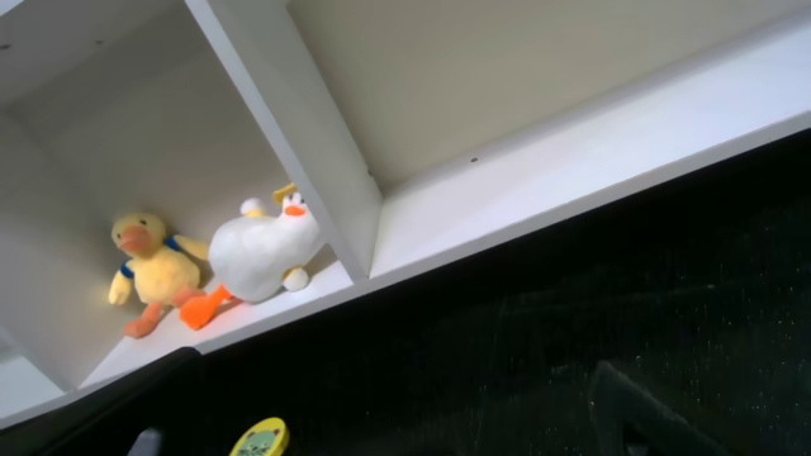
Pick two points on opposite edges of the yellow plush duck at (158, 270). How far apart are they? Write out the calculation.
Real size ≈ 11.5 cm
Opposite edges: (156, 324), (160, 219)
Size in pixels = √((160 − 156)² + (324 − 219)²) = 105 px
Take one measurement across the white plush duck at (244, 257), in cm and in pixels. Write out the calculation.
Real size ≈ 7.6 cm
Opposite edges: (230, 220), (261, 300)
Size in pixels = √((261 − 230)² + (300 − 220)²) = 86 px
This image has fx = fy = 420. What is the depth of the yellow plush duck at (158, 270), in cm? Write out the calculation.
Distance from the camera = focal length × real size / size in pixels = 420 × 11.5 / 105 = 46.0 cm
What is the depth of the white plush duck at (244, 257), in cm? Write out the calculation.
Distance from the camera = focal length × real size / size in pixels = 420 × 7.6 / 86 = 37.1 cm
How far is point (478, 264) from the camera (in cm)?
43.9
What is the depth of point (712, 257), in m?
0.31
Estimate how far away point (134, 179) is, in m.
0.46
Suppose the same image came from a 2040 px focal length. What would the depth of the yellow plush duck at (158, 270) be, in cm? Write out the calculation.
Distance from the camera = focal length × real size / size in pixels = 2040 × 11.5 / 105 = 223.4 cm
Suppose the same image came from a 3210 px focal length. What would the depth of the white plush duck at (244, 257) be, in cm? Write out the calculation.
Distance from the camera = focal length × real size / size in pixels = 3210 × 7.6 / 86 = 283.7 cm
